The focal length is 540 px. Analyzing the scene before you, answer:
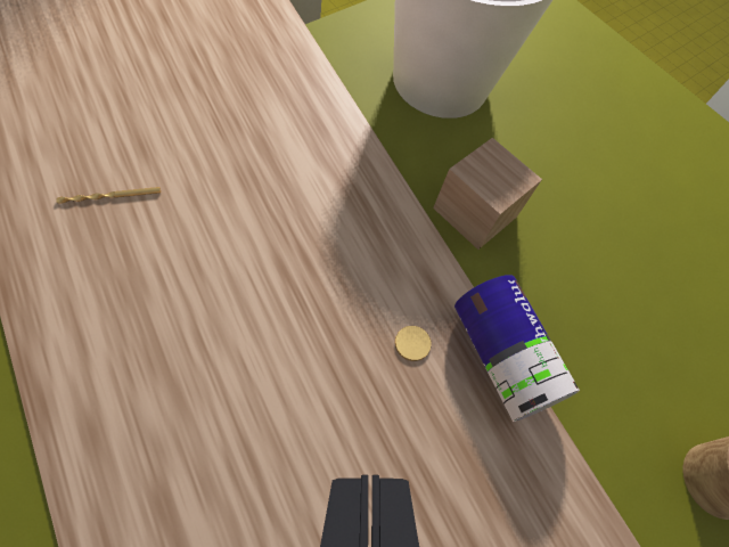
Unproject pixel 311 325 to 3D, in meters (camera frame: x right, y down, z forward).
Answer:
(-0.026, 0.026, 0.265)

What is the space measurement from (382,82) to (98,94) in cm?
17.1

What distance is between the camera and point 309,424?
24.2 centimetres

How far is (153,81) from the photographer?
12.79 inches

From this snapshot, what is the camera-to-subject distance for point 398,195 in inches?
12.13

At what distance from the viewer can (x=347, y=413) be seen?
247 mm

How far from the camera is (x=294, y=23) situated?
1.196 feet

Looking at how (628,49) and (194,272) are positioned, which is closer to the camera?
(194,272)

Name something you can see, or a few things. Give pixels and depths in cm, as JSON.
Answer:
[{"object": "cup", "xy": [457, 49], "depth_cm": 28.8}, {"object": "block", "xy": [485, 192], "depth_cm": 27.4}, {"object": "battery", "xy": [515, 348], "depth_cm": 23.8}, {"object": "coin", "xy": [412, 343], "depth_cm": 26.5}]

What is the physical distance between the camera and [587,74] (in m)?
0.381

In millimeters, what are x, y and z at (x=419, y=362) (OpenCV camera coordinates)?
(27, 44, 262)

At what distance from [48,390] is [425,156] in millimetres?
231

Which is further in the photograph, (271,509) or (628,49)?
(628,49)

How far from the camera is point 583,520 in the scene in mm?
238

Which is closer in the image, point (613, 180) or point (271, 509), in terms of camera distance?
point (271, 509)

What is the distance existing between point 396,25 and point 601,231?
0.170 m

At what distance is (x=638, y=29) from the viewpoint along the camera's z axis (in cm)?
182.9

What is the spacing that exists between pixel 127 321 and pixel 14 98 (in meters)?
0.158
